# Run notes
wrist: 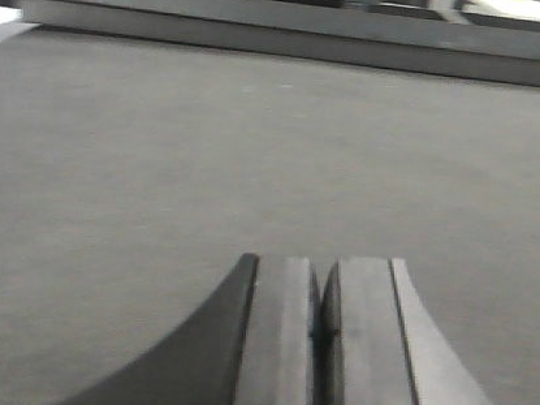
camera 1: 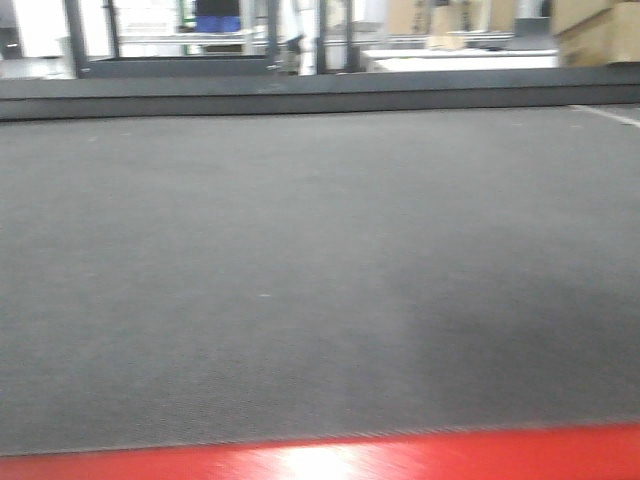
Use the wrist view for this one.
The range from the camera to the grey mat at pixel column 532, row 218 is 21.0 inches.
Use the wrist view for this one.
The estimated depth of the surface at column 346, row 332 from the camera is 3.7 inches.
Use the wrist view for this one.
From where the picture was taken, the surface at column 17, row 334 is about 13.4 inches away.
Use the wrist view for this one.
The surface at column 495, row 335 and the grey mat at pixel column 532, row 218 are 7.6 inches apart.
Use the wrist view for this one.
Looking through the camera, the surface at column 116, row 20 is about 37.3 inches away.
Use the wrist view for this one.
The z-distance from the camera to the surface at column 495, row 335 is 14.8 inches.
